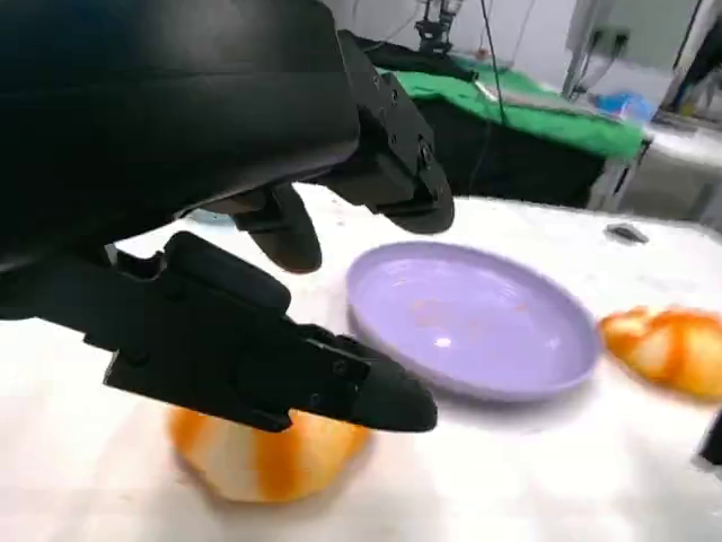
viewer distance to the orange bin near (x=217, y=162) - Not in view
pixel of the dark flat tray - Not found
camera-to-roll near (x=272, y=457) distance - 8.2 in
